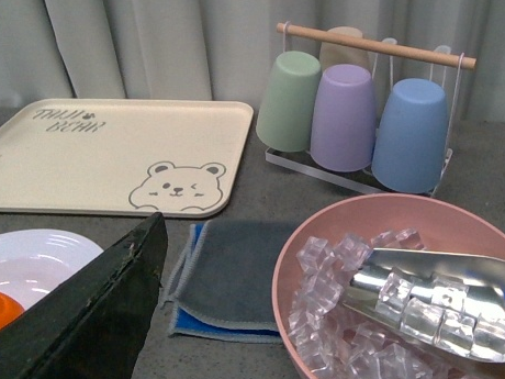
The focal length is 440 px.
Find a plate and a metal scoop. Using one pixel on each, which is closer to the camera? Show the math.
Plate: at (21, 264), depth ~ 43.4 cm
Metal scoop: at (502, 290), depth ~ 30.6 cm
Comparison: 30.6 < 43.4
Closer to the camera: metal scoop
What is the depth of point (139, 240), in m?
0.09
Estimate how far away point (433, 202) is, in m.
0.39
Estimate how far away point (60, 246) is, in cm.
43.8
